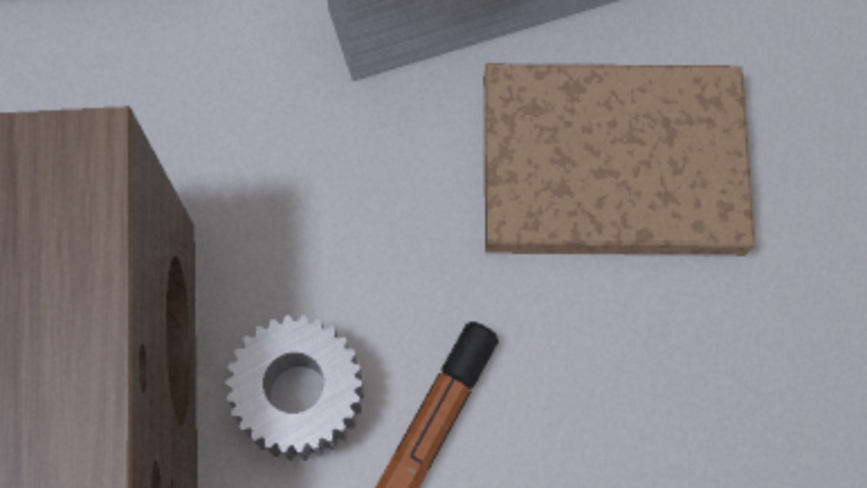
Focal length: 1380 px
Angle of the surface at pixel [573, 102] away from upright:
90 degrees
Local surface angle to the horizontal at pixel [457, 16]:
90 degrees
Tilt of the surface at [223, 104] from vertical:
90 degrees
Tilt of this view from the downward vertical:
14 degrees
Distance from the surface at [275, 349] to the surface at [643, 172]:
0.090 meters
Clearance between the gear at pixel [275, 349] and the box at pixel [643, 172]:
0.038 meters
